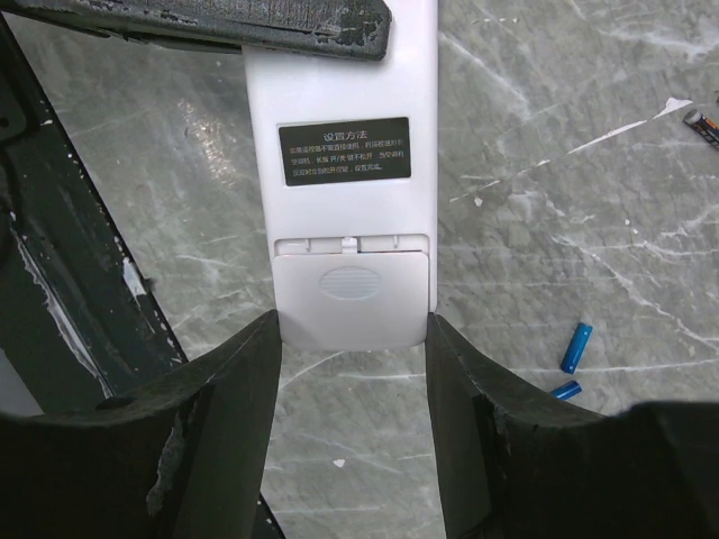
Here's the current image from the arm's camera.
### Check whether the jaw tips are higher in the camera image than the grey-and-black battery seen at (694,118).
No.

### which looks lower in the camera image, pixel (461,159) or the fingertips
In the camera image, the fingertips appear lower than pixel (461,159).

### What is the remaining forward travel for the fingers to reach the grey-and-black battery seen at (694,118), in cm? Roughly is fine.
21 cm from the fingertips.

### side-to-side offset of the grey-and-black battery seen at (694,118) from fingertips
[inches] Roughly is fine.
Should be 10 in right.

